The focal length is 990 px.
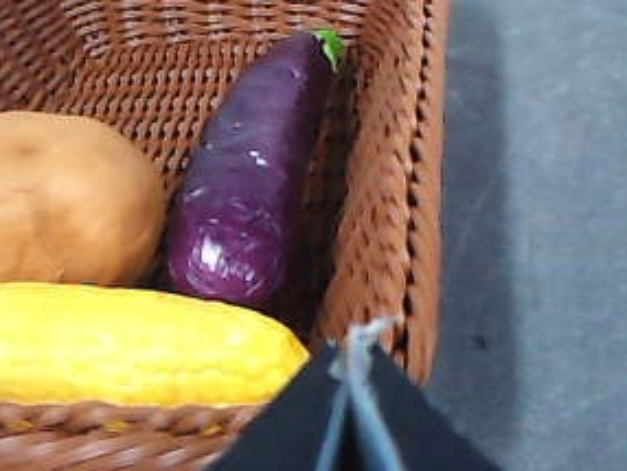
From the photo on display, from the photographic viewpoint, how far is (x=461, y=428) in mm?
269

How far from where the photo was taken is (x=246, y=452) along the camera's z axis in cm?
9.7

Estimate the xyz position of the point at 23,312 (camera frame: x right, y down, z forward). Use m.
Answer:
(-0.069, 0.018, 0.243)

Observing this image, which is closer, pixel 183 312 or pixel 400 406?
pixel 400 406

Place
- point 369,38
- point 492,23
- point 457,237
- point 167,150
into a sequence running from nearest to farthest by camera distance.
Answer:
point 457,237 → point 167,150 → point 369,38 → point 492,23

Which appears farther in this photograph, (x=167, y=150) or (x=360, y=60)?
(x=360, y=60)

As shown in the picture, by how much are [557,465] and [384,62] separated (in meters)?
0.156

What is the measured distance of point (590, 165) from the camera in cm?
35.2

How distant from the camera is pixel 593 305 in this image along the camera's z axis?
0.298m

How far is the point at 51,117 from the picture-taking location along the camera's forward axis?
278 millimetres

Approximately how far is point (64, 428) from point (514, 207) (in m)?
0.190

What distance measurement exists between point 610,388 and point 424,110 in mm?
93

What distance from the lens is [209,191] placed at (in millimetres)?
271

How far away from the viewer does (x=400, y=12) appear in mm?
339

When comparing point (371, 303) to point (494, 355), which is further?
point (494, 355)

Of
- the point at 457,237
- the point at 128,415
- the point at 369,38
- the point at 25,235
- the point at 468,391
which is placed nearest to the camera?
the point at 128,415

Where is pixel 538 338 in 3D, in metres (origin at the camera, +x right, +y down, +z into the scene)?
(0.066, 0.030, 0.290)

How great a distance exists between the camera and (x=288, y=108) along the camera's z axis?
1.005ft

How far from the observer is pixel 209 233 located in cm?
26.2

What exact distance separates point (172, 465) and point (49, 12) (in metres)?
0.276

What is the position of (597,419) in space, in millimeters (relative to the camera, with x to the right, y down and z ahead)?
(76, 49, 266)

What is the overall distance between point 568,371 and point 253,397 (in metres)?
0.099

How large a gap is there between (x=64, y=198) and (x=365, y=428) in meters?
0.168
